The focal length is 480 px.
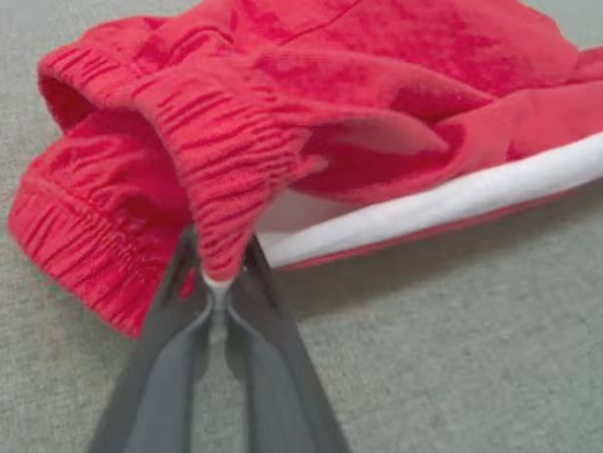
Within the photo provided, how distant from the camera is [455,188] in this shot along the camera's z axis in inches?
5.26

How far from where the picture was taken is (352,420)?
0.131 meters

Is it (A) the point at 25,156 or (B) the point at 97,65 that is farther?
(A) the point at 25,156

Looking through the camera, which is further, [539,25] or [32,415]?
[539,25]

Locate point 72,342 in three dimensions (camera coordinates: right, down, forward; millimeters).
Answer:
(-62, 32, 122)

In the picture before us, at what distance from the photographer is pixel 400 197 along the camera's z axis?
128 mm

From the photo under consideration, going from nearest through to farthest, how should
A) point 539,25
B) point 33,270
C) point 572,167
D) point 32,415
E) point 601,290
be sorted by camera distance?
point 32,415 → point 33,270 → point 572,167 → point 601,290 → point 539,25

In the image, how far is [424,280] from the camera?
0.165 metres

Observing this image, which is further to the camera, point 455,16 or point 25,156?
point 455,16

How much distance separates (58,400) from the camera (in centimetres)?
11.3

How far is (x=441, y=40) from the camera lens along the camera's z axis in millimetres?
198

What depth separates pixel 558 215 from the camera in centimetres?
20.0

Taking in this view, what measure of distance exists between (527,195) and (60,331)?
136 mm

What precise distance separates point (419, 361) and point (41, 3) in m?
0.263

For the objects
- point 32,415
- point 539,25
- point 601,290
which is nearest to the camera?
point 32,415

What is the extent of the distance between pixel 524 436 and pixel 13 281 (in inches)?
5.88

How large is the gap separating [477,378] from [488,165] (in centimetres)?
6.0

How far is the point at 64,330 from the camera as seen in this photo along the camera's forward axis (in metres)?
0.123

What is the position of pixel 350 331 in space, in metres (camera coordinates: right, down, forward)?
(0.014, 0.031, 0.147)

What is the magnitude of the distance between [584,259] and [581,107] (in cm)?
5.5

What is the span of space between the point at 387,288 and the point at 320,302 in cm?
2.3

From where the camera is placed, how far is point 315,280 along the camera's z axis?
0.508ft

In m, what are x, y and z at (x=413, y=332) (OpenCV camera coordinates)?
(0.033, 0.031, 0.152)
